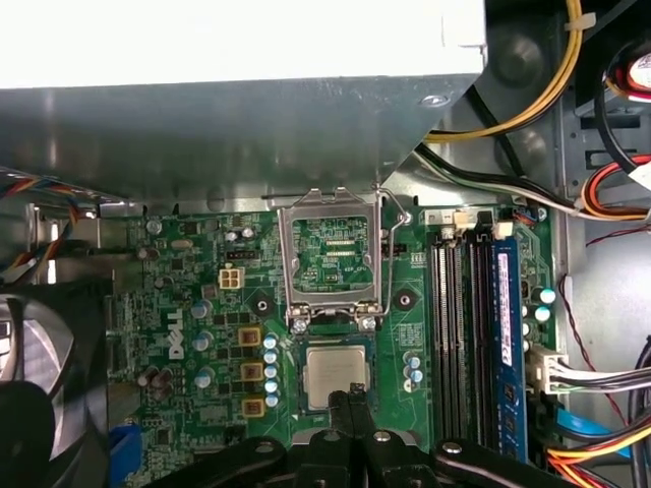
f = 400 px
What depth does the camera see the surface at 505,239 at? Give it in centimeters. Answer: Approx. 19.5 centimeters.
does the surface at 482,226 sit further than 14 centimeters away from the lens
Yes or no? Answer: Yes.
The surface at 459,441 further away than the surface at 489,108? Yes or no? Answer: No.
Give me the direct distance from the surface at 482,226 to the surface at 137,188. Give it in centimeters. Answer: Approx. 16.5 centimeters.
